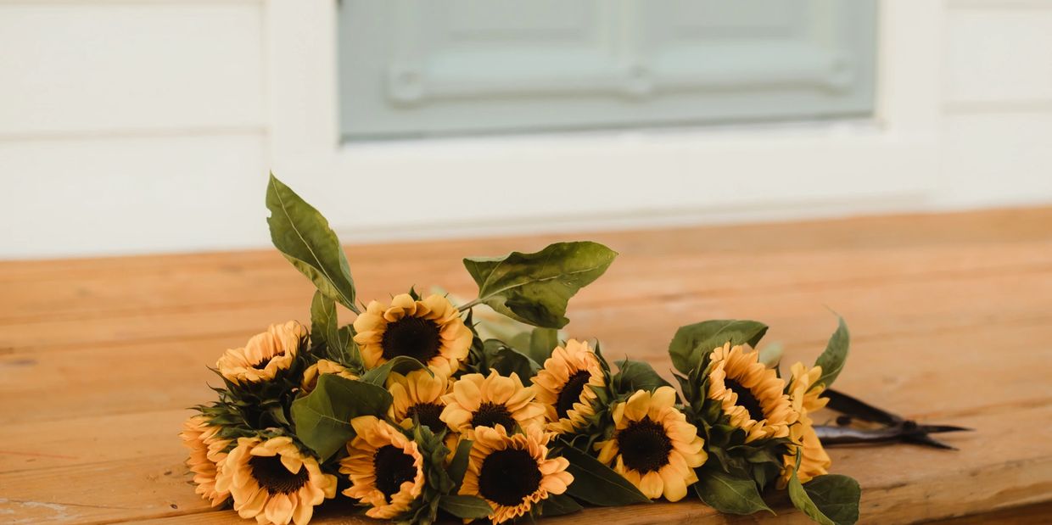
The physical length of the yellow sunflower seen at (805, 427) comes to roughly 0.09 metres.
The distance from the camera to the green leaf seen at (539, 280) comes out to 1.32 metres.
Side to side, the width of the dark sunflower center seen at (508, 477) is about 0.05 metres.
Between the dark sunflower center seen at (508, 477) and the scissors seen at (877, 418), the more distant from the lens is the scissors.
